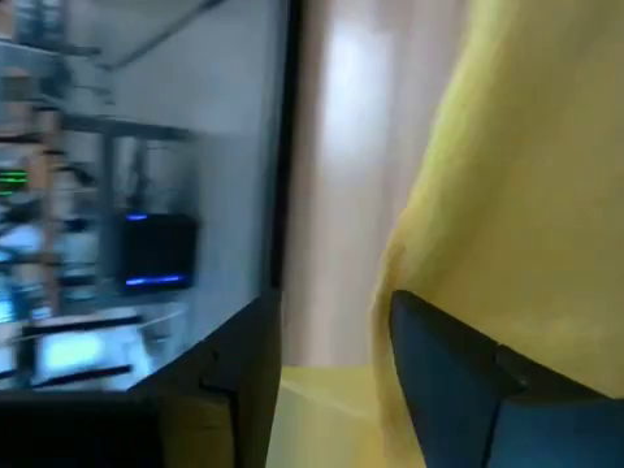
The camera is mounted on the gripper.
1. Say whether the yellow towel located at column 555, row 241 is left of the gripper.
no
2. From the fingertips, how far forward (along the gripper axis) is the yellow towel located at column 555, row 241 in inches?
0.6
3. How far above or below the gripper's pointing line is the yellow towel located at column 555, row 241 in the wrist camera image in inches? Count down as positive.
-0.5
